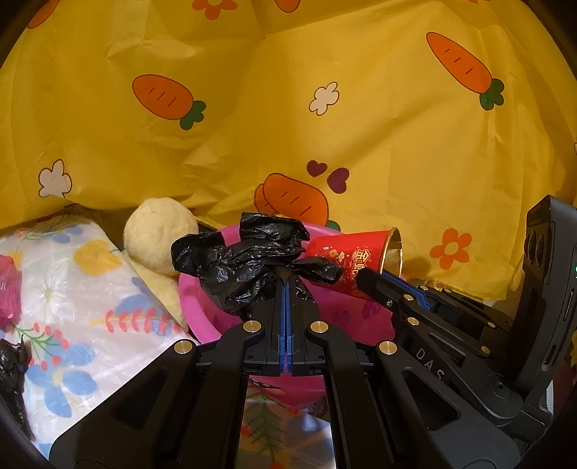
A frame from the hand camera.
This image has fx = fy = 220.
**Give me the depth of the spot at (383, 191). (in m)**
0.359 metres.

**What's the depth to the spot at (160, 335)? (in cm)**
17.9 centimetres.

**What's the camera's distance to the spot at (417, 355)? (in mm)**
75 millimetres.

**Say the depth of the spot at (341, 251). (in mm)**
180 millimetres.

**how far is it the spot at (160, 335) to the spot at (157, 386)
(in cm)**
16.8 centimetres.

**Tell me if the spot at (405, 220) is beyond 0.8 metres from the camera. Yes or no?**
No.

